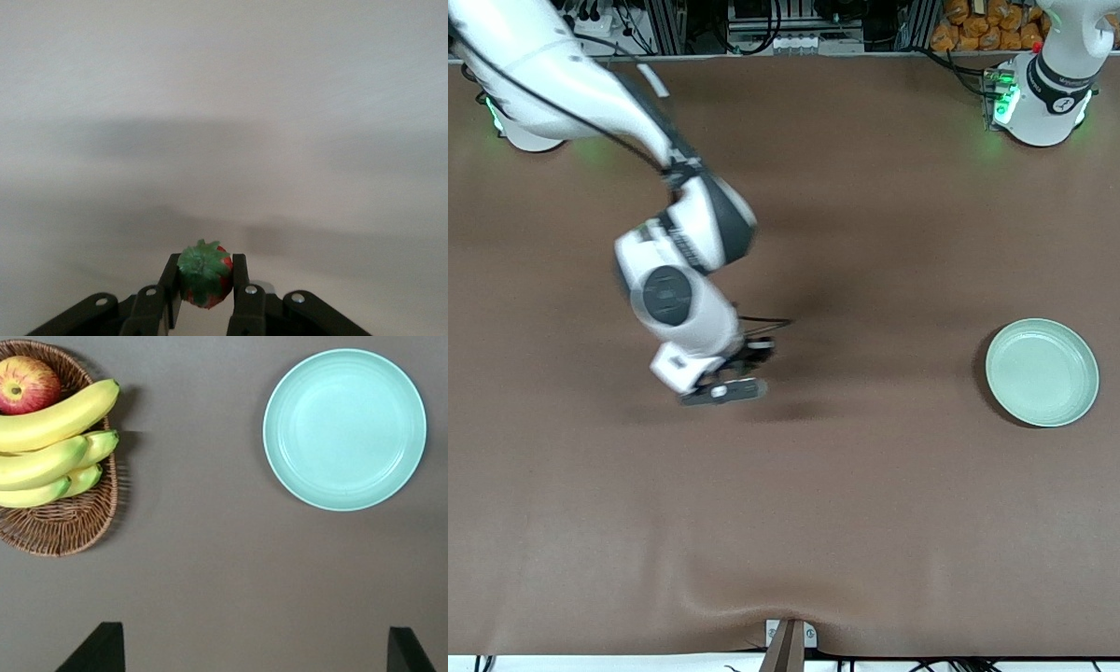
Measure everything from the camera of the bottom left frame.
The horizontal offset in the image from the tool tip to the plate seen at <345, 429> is 0.086 metres to the right.
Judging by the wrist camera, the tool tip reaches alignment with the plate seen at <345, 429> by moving up.
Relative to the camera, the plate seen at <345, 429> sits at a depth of 0.566 metres.
